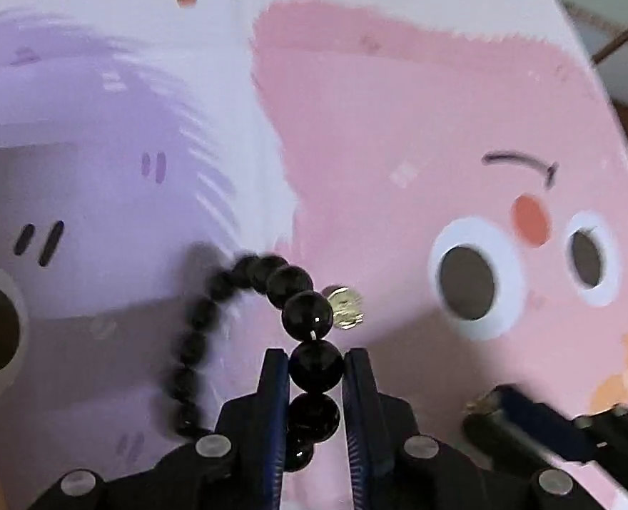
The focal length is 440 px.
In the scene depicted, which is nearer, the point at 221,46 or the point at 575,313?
the point at 221,46

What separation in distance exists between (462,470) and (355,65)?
0.230 metres

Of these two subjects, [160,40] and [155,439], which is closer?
[155,439]

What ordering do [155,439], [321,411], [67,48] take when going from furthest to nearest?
1. [67,48]
2. [155,439]
3. [321,411]

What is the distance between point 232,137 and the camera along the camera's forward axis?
0.210 meters

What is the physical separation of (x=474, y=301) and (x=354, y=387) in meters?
0.148

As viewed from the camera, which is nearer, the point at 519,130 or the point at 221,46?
the point at 221,46

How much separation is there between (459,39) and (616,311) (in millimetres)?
229

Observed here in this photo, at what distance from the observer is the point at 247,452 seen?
81 millimetres

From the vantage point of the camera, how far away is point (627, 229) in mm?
290

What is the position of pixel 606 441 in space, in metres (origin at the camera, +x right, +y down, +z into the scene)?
(0.138, 0.088, 0.160)

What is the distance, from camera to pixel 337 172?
8.74 inches

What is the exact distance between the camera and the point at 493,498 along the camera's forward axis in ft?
0.223

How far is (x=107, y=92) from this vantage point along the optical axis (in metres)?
0.196

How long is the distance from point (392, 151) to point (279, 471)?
7.52 inches

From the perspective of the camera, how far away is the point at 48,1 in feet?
0.647

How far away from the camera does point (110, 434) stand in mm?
162

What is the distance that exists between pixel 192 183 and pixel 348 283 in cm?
8.8

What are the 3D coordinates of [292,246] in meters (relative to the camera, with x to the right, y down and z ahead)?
(-0.010, -0.004, 0.206)

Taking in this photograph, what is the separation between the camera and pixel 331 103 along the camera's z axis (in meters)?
0.232

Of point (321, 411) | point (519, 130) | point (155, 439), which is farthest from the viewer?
point (519, 130)

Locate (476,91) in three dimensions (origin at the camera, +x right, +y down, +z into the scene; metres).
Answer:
(0.110, -0.110, 0.269)

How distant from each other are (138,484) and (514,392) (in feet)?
0.577
